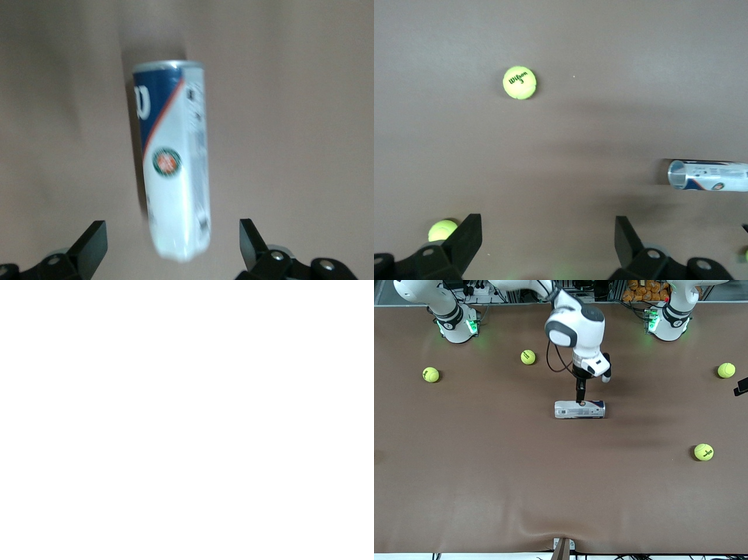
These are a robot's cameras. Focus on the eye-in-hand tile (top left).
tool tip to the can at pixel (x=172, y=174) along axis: 7.0 cm
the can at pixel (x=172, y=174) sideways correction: left 0.5 cm
